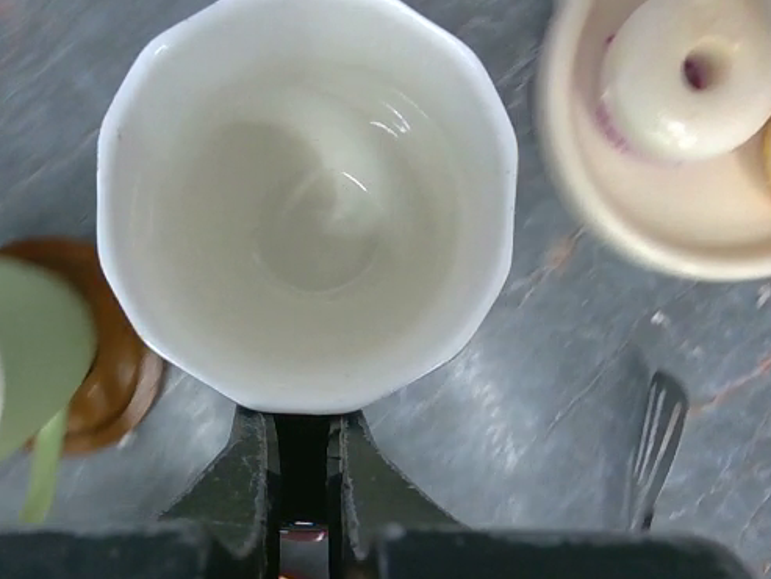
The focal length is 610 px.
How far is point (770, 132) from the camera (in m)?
0.25
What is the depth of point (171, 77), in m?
0.11
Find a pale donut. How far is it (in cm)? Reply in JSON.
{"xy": [696, 64], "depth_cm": 24.0}
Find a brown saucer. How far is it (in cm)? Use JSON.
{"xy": [116, 396], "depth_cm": 30.1}
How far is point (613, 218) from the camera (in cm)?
26.7
